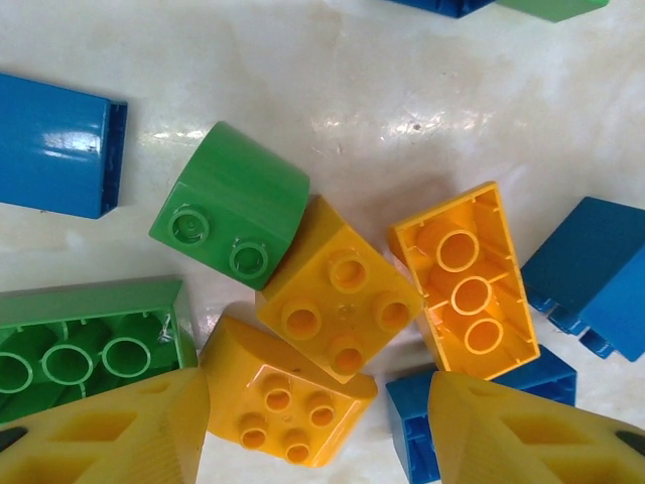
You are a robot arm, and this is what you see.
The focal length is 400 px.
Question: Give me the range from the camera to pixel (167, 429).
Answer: 7.0 centimeters or so.

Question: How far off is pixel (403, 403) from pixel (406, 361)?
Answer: Roughly 1.8 centimeters.

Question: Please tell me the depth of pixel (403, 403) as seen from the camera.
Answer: Approximately 13.8 centimeters.

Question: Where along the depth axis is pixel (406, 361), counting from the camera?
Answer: Somewhere near 15.2 centimeters.

